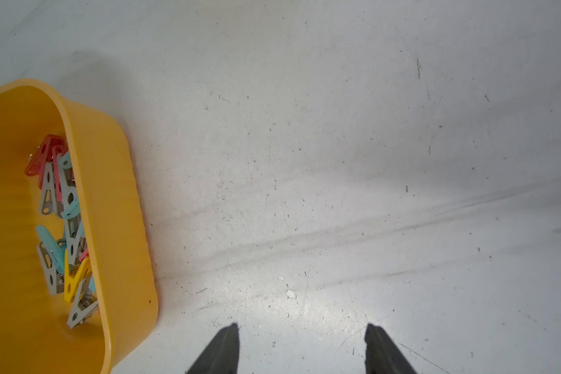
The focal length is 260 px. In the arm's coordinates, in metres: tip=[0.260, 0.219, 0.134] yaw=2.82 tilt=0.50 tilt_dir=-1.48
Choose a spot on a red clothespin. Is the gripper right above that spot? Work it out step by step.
Red clothespin: at (42, 156)
Going straight down, the gripper lands at: (336, 259)
Gap right in the image ≈ -0.313 m
Gap up in the image ≈ 0.086 m
Image right, in the arm's axes = (cos(yaw), sin(yaw)) = (cos(2.82), sin(2.82)) = (-0.949, 0.316)
Image up, in the arm's axes = (-sin(yaw), cos(yaw)) = (-0.316, -0.949)
Move = gap right × image right + gap up × image up = -0.313 × (-0.949, 0.316) + 0.086 × (-0.316, -0.949) = (0.270, -0.181) m
Goal = tip + move = (0.260, 0.219) + (0.270, -0.181) = (0.530, 0.038) m
Distance to move = √(0.270² + (-0.181)²) = 0.325 m
Lined up (within 0.02 m)? 0.325 ≥ 0.02, so no
